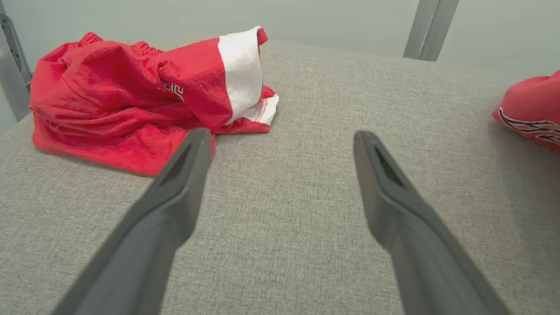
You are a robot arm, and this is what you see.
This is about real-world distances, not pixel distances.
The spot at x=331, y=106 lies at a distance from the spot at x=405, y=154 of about 8.4 centimetres.
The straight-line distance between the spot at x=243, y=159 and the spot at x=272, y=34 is 55.8 centimetres.
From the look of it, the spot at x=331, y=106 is 32.9 centimetres from the camera.
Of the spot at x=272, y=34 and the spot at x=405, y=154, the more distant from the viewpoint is the spot at x=272, y=34.
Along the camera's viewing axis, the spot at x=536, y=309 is 20.0 centimetres out.
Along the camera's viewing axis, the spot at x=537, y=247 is 22.8 centimetres out.
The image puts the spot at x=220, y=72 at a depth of 24.5 centimetres.
